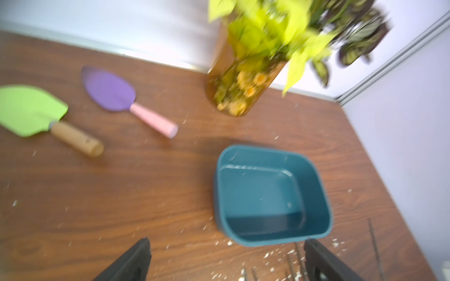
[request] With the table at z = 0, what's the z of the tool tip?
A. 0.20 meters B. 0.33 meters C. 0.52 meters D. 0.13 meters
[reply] A.
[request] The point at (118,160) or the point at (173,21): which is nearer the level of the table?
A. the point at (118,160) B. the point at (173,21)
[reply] A.
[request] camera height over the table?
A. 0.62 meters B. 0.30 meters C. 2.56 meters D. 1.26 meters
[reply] B.
